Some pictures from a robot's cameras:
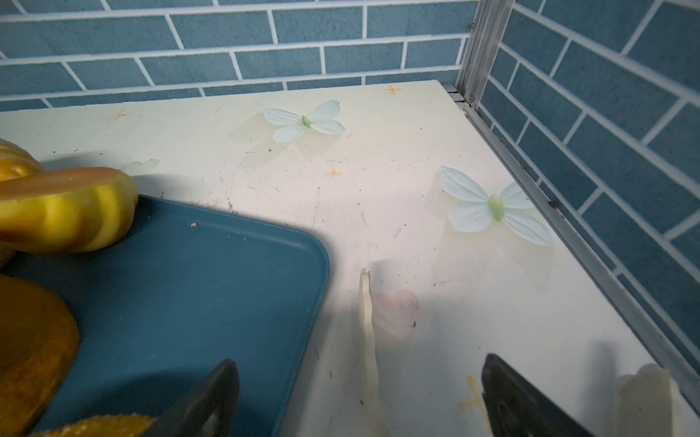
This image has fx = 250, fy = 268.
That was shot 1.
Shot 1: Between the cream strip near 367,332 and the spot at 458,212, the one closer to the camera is the cream strip near 367,332.
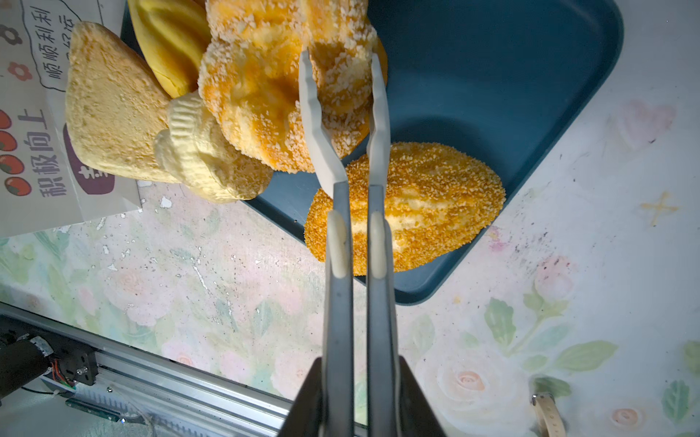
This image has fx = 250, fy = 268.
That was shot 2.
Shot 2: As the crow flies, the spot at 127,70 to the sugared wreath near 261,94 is 7 in.
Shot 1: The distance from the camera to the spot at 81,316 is 6 in.
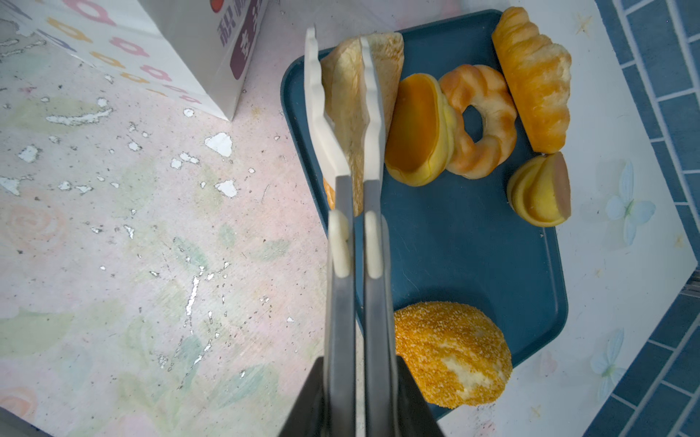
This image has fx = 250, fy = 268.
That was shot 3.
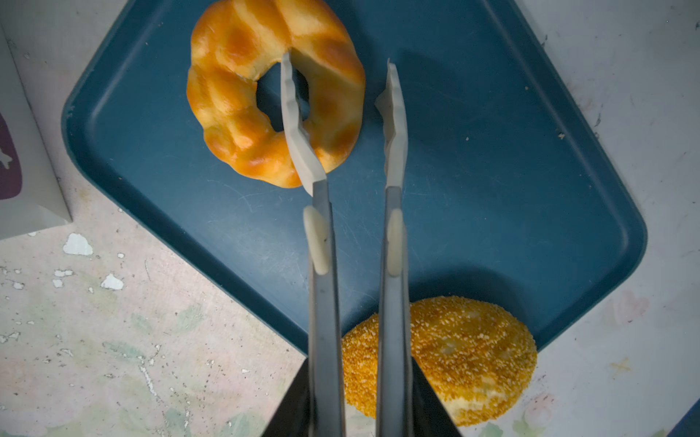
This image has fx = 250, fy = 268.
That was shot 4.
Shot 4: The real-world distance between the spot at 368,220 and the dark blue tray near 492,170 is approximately 4 in.
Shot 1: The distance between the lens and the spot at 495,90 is 15 in.
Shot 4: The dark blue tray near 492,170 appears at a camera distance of 7 in.
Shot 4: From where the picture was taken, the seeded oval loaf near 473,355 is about 6 in away.
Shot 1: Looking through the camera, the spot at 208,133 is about 12 in away.
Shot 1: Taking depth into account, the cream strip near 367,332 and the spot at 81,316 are 8 in apart.
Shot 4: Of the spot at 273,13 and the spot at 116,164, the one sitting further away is the spot at 116,164.
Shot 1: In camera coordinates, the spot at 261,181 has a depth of 10 in.
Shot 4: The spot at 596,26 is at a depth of 7 in.
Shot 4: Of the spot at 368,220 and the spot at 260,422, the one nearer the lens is the spot at 368,220.
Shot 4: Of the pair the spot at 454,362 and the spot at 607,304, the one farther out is the spot at 607,304.
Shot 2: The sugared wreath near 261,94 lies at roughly 5 in from the camera.
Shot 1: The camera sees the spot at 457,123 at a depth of 12 in.
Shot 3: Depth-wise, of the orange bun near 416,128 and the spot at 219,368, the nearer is the orange bun near 416,128.
